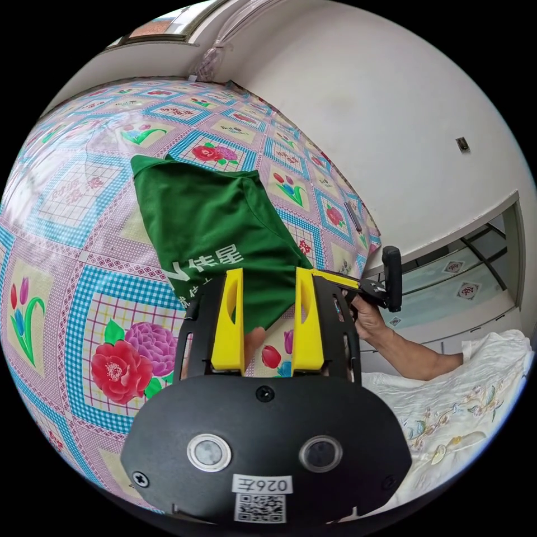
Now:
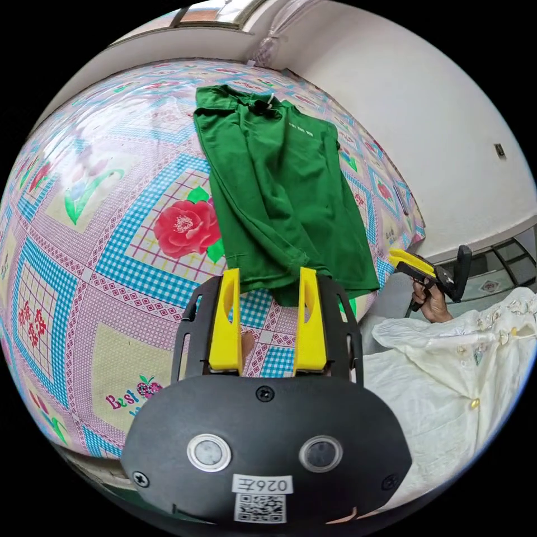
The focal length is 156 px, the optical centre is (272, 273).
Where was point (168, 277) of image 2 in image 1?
[127, 419]
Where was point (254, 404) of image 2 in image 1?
on the gripper
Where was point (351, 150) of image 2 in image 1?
[295, 175]
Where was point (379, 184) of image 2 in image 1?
[328, 210]
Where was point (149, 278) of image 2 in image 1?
[113, 421]
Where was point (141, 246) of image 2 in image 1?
[93, 395]
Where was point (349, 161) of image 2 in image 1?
[292, 194]
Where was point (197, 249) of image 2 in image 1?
[137, 393]
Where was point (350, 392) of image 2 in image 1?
on the gripper
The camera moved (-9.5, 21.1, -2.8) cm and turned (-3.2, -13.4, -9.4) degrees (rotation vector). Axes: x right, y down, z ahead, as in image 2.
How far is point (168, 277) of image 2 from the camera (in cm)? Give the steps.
Same point in image 1: (127, 419)
Lens distortion: too large to triangulate
Depth by eye ≈ 23.3 cm
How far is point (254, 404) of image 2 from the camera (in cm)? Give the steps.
Same point in image 1: it moves with the camera, so can't triangulate
Depth by eye ≈ 4.4 cm
